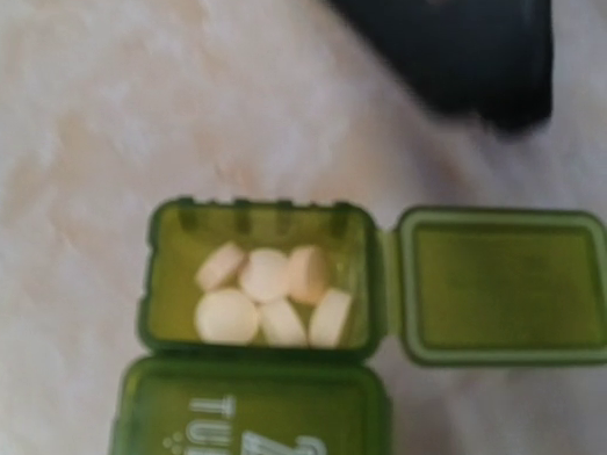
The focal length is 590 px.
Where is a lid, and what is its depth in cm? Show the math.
Location: (210, 432)
Endpoints: (114, 431), (389, 431)
Span in the image = 389 - 114 = 275 px
Physical span ≈ 4.0 cm
Distance = focal length × physical span / span in the image = 590 × 4.0 / 275 = 8.6 cm
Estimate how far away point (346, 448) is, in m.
0.080
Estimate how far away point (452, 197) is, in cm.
19.0
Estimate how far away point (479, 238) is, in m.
0.100
